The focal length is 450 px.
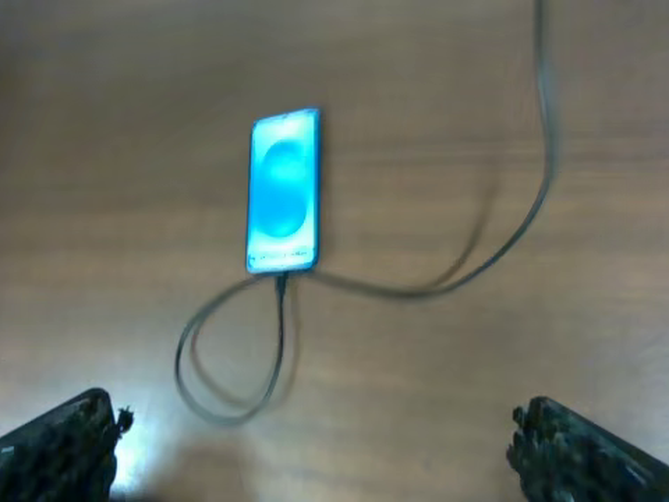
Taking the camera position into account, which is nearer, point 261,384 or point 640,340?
point 640,340

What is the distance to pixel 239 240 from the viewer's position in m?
0.462

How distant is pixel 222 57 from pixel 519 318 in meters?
0.423

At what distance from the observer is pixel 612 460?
6.8 cm

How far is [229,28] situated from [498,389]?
1.567ft

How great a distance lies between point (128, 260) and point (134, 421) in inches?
6.89

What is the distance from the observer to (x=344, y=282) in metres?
0.415

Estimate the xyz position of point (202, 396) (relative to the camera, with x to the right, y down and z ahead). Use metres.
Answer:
(-0.130, 0.144, 0.442)

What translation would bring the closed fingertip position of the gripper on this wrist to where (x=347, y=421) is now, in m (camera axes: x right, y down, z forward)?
(0.014, 0.112, 0.295)

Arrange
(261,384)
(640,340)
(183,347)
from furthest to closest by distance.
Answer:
(183,347) > (261,384) > (640,340)

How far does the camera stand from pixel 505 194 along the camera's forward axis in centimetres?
38.0

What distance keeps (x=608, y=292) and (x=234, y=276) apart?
326 millimetres

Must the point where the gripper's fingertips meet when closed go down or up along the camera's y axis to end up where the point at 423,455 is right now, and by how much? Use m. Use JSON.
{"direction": "down", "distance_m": 0.129}

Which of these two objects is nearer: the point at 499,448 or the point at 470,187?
the point at 499,448

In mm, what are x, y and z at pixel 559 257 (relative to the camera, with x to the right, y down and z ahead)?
(176, 5, 357)

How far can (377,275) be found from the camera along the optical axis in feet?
1.330

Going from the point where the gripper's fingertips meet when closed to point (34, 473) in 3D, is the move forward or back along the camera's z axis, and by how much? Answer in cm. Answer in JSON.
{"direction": "back", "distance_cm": 2.7}

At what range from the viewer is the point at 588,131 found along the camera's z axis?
0.368 metres

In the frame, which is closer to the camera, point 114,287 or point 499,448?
point 499,448

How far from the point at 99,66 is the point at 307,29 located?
0.305 metres

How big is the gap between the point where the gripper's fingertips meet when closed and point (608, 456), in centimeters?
5.1

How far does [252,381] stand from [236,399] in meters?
0.025

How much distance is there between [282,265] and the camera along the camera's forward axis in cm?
42.5

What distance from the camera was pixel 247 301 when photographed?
44.5 cm

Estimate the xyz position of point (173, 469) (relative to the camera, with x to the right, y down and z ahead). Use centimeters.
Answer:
(-15.8, 21.4, 43.8)

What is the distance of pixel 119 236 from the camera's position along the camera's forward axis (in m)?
0.519

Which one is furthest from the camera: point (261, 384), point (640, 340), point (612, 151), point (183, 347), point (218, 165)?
point (218, 165)
